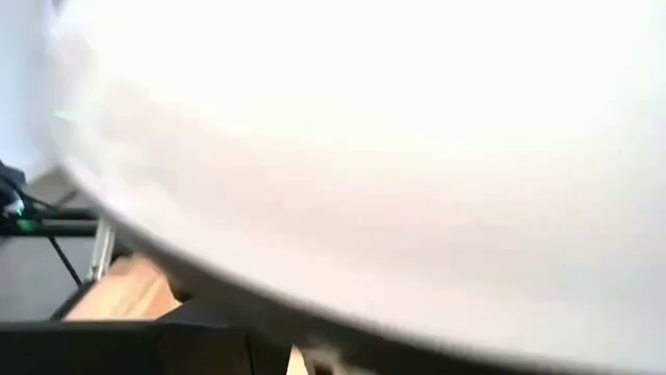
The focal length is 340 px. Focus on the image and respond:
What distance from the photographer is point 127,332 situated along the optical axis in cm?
3.5

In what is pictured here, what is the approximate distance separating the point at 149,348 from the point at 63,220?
0.781m

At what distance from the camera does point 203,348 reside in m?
0.045

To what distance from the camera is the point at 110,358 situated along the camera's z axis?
3.6 centimetres

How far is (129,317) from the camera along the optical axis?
0.454 metres

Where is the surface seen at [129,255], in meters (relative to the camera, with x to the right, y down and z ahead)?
(-0.355, 0.114, 0.570)

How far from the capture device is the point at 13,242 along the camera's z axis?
59.8 cm

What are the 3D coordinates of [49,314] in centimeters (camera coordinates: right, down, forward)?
(-39.0, 16.9, 45.1)

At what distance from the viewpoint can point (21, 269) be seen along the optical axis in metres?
0.534

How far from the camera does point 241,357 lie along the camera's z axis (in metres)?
0.059

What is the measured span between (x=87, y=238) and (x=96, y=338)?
72.8 centimetres

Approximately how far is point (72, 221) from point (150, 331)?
770 millimetres

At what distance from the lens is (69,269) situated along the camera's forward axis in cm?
53.6

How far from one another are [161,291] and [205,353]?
531mm

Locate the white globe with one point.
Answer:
(395, 156)
